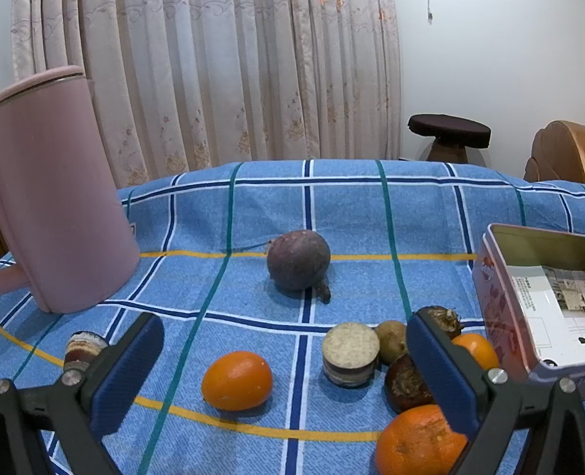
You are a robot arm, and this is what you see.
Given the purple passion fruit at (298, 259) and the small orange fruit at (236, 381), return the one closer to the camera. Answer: the small orange fruit
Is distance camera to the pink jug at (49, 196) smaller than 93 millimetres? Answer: no
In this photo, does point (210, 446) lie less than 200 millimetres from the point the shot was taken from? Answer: yes
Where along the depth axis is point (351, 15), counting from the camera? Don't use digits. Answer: one thousand four hundred thirty-seven millimetres
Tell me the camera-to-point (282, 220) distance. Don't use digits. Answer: two hundred eighty-one millimetres
